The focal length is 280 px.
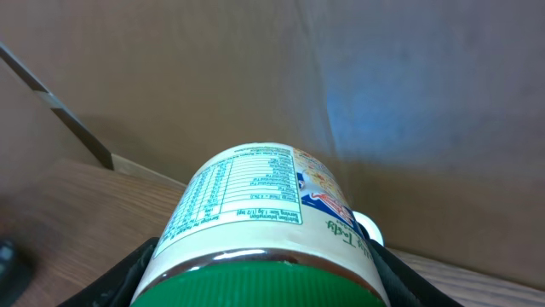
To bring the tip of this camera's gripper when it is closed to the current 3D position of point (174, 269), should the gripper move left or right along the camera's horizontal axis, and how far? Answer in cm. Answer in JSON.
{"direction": "left", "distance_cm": 2.2}

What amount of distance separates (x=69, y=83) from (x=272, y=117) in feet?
1.36

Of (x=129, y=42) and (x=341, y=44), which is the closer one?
(x=341, y=44)

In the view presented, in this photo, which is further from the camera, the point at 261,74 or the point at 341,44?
the point at 261,74

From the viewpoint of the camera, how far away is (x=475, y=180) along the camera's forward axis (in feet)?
0.55

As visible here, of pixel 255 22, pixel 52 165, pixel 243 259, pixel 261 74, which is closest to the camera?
pixel 243 259

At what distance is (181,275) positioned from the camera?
0.06 metres

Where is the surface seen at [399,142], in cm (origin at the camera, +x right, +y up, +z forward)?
(8.3, 0.6, 17.6)

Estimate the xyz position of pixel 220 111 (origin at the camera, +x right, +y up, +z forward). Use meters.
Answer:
(-0.046, 0.038, 0.259)

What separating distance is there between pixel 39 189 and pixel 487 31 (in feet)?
2.56

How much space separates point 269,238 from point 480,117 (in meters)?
0.14

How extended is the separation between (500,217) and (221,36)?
220 millimetres

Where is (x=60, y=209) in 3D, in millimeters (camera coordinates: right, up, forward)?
(-392, -106, 510)

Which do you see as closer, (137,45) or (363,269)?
(363,269)

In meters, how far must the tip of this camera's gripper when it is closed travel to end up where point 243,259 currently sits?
0.04

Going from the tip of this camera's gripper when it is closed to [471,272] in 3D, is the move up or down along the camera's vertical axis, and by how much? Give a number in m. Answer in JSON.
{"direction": "down", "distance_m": 0.062}

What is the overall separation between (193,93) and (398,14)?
7.51 inches

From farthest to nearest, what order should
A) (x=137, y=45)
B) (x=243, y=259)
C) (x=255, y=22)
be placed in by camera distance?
(x=137, y=45) → (x=255, y=22) → (x=243, y=259)

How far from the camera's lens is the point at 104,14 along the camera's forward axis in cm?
24.7

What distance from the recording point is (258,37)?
173 mm

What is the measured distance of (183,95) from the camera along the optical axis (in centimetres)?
27.4

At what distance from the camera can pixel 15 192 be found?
631 mm

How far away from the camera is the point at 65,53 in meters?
0.37

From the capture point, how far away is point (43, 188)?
23.58 inches

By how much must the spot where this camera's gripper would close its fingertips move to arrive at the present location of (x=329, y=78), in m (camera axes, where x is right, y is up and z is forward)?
(0.037, 0.079, 0.073)

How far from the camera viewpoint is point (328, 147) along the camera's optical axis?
0.21 m

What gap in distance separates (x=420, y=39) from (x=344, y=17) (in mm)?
37
